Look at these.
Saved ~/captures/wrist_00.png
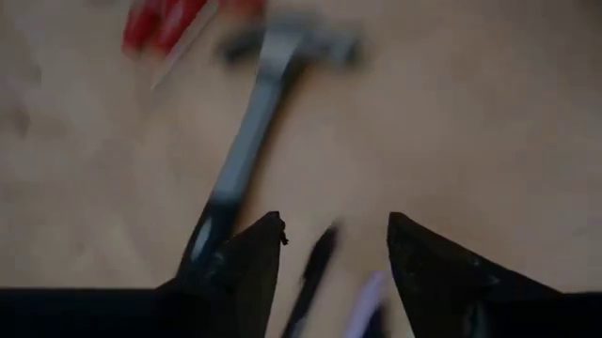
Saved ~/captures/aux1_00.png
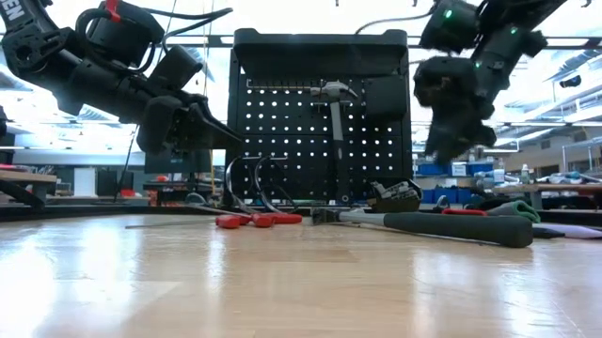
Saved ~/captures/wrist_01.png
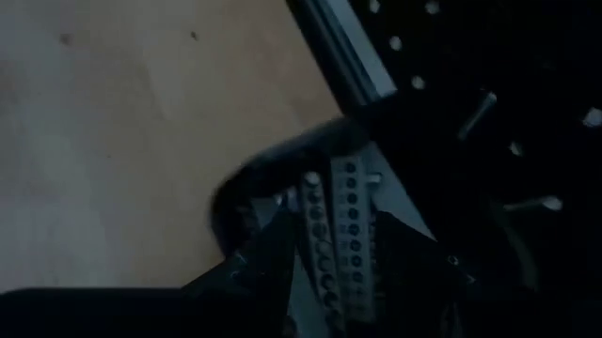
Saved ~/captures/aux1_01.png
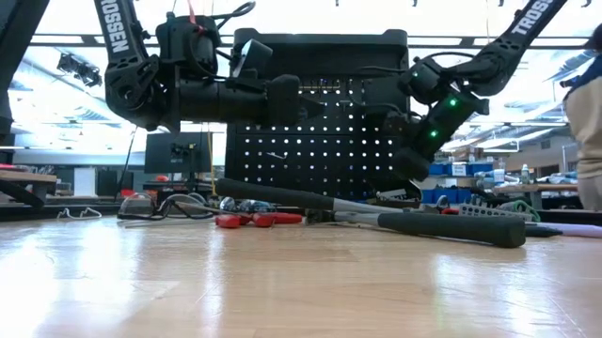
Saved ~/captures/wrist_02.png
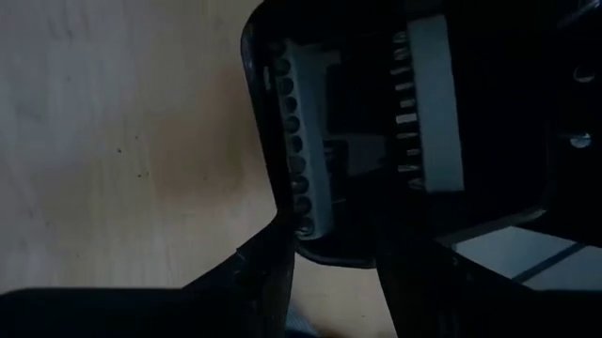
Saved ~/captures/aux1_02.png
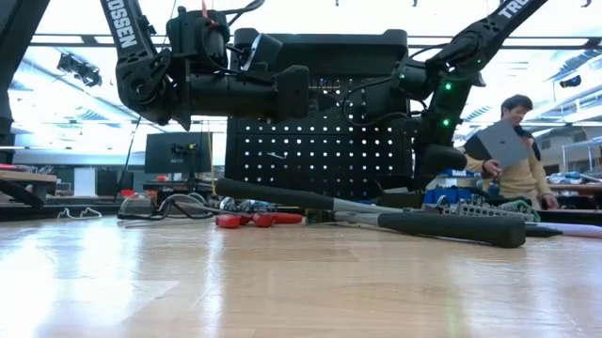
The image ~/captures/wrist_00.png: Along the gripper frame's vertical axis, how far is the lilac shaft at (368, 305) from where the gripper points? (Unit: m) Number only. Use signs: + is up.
-0.082
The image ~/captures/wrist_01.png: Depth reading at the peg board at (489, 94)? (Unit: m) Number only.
0.170
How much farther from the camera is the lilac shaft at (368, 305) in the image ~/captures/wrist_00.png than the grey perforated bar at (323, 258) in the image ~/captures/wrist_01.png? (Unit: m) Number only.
0.050
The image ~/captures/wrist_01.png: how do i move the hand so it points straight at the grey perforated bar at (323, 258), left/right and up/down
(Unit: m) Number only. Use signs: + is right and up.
(-0.002, -0.025)
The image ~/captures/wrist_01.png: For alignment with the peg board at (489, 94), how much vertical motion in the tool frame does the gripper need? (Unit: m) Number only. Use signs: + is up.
+0.036
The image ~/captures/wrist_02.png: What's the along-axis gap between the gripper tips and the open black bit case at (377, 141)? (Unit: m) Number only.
0.041
